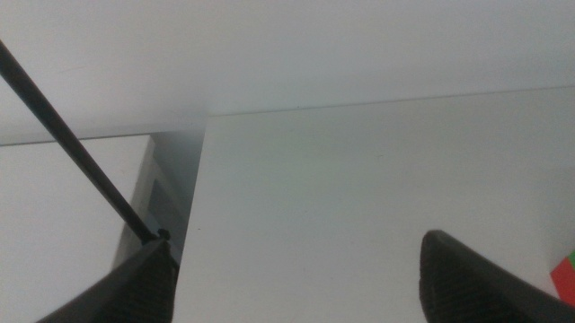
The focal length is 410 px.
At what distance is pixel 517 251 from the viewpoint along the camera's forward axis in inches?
19.48

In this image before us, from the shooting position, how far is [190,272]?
0.544 meters

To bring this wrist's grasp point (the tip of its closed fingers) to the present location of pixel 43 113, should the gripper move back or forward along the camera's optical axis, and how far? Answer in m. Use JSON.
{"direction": "forward", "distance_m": 0.267}

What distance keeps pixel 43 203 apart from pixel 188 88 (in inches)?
11.37

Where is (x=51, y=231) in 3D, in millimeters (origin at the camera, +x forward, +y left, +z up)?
(605, 348, -105)

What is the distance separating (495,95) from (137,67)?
1.839 ft

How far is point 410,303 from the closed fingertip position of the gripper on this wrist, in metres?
0.408

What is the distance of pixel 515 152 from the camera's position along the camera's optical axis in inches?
22.90

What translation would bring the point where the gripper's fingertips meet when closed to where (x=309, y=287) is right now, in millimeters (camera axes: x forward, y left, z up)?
(388, -24, -126)

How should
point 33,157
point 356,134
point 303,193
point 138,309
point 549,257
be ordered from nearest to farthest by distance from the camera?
1. point 138,309
2. point 549,257
3. point 303,193
4. point 356,134
5. point 33,157

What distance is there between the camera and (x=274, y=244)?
550 millimetres

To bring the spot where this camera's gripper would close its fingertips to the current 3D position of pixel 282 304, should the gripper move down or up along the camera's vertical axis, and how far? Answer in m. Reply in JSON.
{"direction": "down", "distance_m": 0.145}

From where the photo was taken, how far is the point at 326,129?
660 mm

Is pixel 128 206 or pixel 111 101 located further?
pixel 111 101

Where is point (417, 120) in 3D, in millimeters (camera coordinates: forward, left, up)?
(644, -206, 64)

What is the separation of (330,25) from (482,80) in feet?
0.865

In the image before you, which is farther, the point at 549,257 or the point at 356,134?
the point at 356,134

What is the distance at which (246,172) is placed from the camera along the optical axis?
0.632m

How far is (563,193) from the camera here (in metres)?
0.532

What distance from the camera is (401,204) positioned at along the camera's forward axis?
0.559 metres

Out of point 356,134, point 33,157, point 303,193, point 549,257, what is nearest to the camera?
point 549,257

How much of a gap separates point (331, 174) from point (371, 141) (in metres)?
0.086

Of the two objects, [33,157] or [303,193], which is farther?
[33,157]

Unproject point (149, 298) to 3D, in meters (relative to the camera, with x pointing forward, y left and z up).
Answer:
(0.100, 0.034, -0.034)

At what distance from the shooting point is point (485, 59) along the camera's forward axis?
2.008ft

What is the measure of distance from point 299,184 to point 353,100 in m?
0.180

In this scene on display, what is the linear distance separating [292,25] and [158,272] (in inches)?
20.20
